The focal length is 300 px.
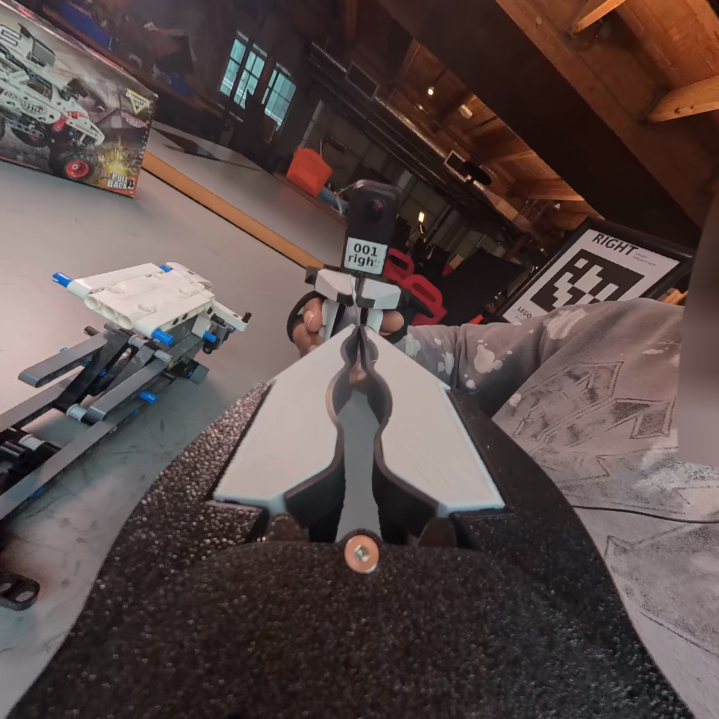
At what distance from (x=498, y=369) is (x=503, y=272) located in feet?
2.906

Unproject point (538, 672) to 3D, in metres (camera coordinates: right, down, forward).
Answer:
(0.024, 0.041, 0.040)

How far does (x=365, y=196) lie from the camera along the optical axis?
0.270 m

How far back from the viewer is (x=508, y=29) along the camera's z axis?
9.515ft

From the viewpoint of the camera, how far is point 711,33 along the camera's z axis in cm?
243.1

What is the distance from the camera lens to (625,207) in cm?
372.8

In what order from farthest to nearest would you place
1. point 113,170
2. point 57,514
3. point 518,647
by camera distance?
point 113,170 → point 57,514 → point 518,647

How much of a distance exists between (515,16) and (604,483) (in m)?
4.362

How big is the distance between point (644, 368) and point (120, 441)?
0.420 meters

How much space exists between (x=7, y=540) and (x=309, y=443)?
6.04 inches

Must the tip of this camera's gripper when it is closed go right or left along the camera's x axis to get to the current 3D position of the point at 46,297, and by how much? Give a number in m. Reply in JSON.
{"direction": "left", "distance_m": 0.240}

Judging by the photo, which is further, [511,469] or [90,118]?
[90,118]

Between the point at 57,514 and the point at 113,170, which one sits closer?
the point at 57,514

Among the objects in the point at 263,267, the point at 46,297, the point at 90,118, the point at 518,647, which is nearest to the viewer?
the point at 518,647

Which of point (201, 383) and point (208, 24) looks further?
point (208, 24)

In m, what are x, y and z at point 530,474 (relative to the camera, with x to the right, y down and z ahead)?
(0.039, 0.027, 0.070)

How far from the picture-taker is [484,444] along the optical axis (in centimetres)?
7.7

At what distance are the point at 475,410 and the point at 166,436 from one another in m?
0.201

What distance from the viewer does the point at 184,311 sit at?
16.7 cm

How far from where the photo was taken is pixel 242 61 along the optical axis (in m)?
3.715

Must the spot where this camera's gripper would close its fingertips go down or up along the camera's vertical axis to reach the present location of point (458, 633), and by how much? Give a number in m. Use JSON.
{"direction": "down", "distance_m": 0.053}

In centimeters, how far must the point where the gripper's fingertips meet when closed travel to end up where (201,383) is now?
16.9

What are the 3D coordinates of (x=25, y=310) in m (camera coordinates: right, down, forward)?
(-0.236, -0.035, 0.213)

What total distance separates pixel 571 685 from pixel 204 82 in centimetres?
506.3

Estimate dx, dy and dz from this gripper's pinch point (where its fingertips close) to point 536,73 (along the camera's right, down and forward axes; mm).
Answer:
(1798, -2895, 2913)

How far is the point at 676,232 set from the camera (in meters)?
3.800

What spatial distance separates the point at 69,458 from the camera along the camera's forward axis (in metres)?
0.149
